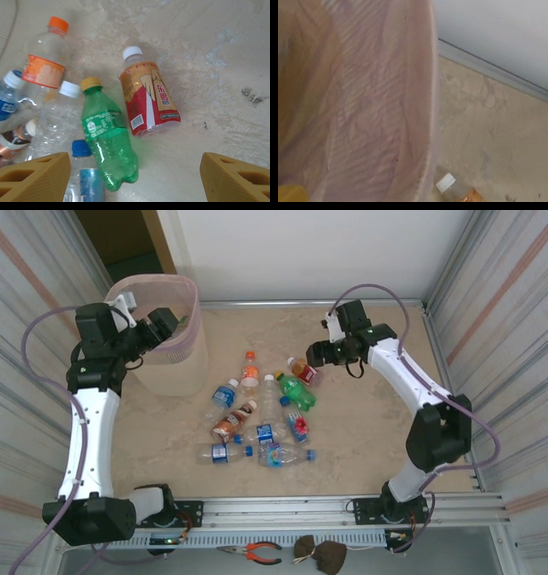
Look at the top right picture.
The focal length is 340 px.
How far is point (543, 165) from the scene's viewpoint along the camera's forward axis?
767 mm

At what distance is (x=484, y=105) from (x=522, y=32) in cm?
20.7

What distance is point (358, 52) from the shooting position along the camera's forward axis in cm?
25.7

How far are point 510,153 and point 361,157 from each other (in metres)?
0.56

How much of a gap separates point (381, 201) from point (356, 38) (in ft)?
0.47

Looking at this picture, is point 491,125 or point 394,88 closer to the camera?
point 394,88

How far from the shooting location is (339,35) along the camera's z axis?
0.926 feet

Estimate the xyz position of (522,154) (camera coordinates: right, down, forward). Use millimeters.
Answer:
(234, 114, 732)

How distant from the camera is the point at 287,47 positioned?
1.099 feet

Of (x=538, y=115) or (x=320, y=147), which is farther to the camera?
(x=538, y=115)

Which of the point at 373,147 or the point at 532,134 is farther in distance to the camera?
the point at 532,134

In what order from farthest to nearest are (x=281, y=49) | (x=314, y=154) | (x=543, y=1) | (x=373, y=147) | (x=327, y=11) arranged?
(x=543, y=1), (x=281, y=49), (x=327, y=11), (x=314, y=154), (x=373, y=147)

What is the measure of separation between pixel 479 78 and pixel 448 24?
0.450ft

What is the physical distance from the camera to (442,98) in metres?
0.64

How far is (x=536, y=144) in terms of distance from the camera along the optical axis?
780 mm

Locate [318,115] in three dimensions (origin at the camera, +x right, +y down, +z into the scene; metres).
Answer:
(-0.074, 0.011, 0.275)

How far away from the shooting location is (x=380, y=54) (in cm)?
23.1

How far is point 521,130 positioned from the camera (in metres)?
0.76

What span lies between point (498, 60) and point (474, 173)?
363 mm

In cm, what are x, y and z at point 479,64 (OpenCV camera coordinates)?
(15.0, -8.4, 76.6)

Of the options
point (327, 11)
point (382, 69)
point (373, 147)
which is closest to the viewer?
point (373, 147)

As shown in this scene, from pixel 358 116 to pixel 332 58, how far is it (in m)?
0.09

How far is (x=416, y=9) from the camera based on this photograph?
21.5 centimetres
